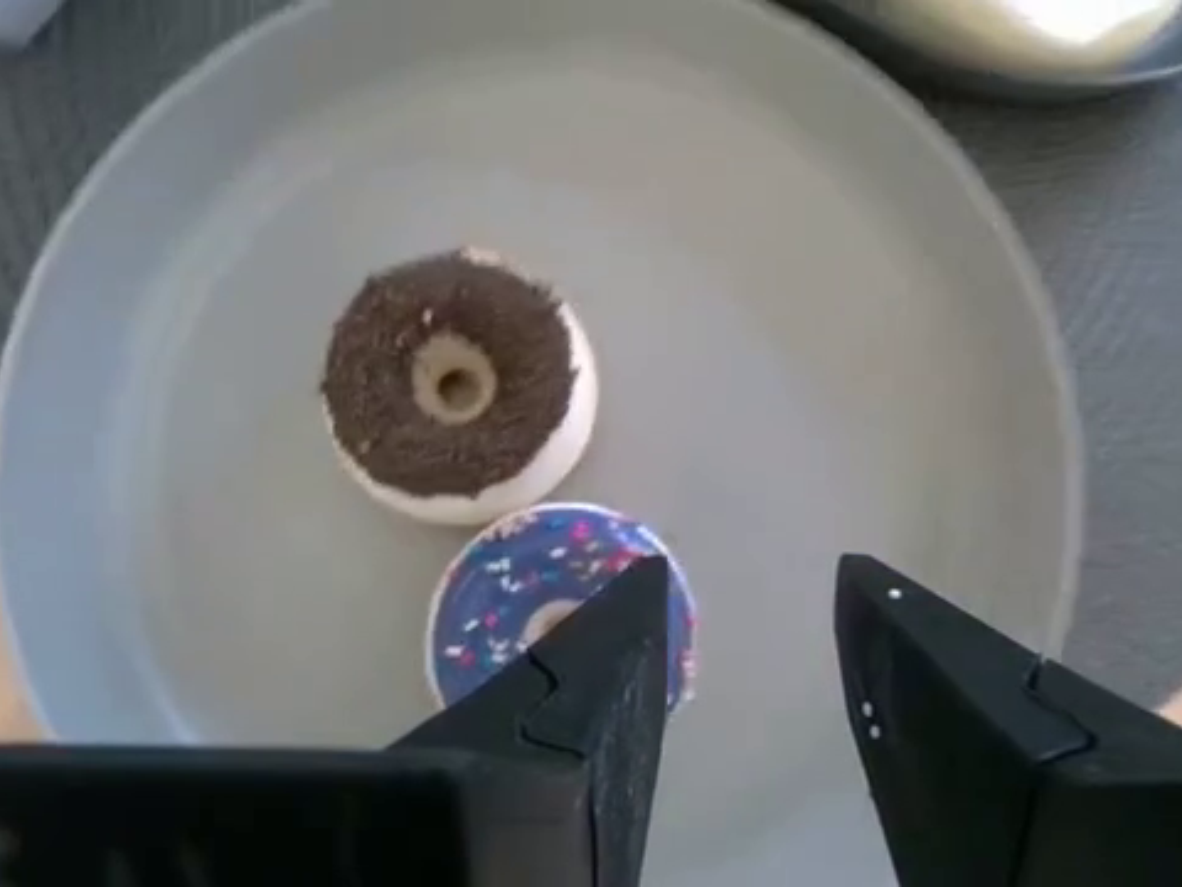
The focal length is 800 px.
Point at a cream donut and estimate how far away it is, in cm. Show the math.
Location: (459, 390)
Edges: (331, 431), (588, 346)
Size in pixels = √((588 − 331)² + (431 − 346)²) = 271 px
Physical size ≈ 4.8 cm
Depth = focal length × physical size / size in pixels = 800 × 4.8 / 271 = 14.2 cm
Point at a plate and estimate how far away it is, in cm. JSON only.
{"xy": [661, 146], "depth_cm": 17.9}
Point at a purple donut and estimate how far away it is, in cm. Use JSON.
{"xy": [552, 553], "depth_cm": 14.2}
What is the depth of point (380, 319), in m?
0.14
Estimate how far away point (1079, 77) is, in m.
0.18
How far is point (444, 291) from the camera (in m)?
0.14
